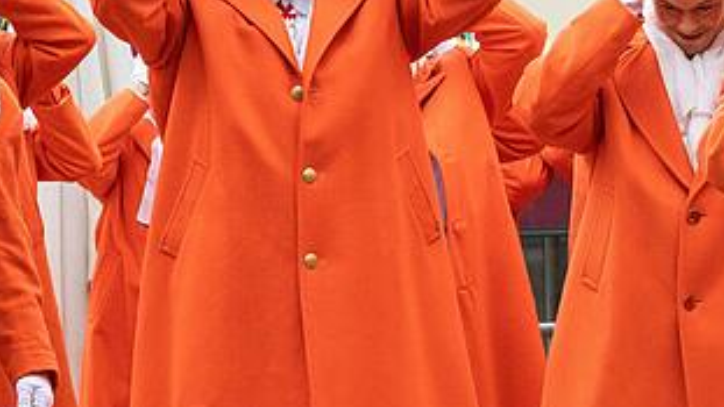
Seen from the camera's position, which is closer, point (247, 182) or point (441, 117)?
point (247, 182)

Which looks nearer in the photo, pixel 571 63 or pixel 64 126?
pixel 571 63

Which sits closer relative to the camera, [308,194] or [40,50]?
[308,194]

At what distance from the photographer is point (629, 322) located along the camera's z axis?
709cm

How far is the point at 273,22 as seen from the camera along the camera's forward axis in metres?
6.66

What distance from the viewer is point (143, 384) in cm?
673

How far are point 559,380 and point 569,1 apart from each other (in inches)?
470

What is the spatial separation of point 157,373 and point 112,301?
2660mm

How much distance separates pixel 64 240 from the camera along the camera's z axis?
1101 centimetres

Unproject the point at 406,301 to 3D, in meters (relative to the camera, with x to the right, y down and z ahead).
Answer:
(0.10, 0.22, 6.63)

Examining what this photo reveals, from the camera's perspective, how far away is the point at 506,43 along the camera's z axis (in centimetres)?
859

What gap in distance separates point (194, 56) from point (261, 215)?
41cm

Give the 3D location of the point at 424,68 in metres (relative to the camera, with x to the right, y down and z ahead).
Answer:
(0.20, -0.43, 9.11)

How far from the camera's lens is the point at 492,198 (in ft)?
28.8

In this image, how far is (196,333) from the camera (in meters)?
6.60

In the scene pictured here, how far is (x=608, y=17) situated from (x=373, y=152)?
723 millimetres

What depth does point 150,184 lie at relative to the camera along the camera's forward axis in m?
9.28

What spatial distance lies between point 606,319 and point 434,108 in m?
2.01

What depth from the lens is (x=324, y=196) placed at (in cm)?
659

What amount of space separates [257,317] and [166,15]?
0.73 metres

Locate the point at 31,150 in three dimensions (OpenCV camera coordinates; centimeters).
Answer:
(-103, -17, 899)
